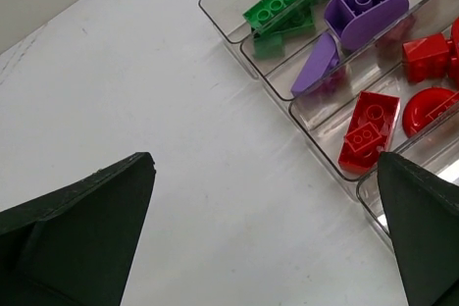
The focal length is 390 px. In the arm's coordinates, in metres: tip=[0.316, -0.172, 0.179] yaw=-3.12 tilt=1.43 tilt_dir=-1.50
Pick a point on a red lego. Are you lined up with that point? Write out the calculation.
Red lego: pixel (426, 54)
Spot straight below the gripper: (336, 249)
Gap right in the image ≈ 0.089 m
Gap up in the image ≈ 0.134 m
Image right, in the arm's axes = (cos(yaw), sin(yaw)) = (cos(-3.12), sin(-3.12)) = (-1.000, -0.022)
Image up, in the arm's axes = (-sin(yaw), cos(yaw)) = (0.022, -1.000)
Move = gap right * image right + gap up * image up = 0.089 * (-1.000, -0.022) + 0.134 * (0.022, -1.000) = (-0.086, -0.136) m
New position = tip + move = (0.316, -0.172) + (-0.086, -0.136) = (0.230, -0.308) m
Distance to move = sqrt((-0.086)^2 + (-0.136)^2) = 0.161 m
Lined up (within 0.02 m)? 0.161 >= 0.02, so no
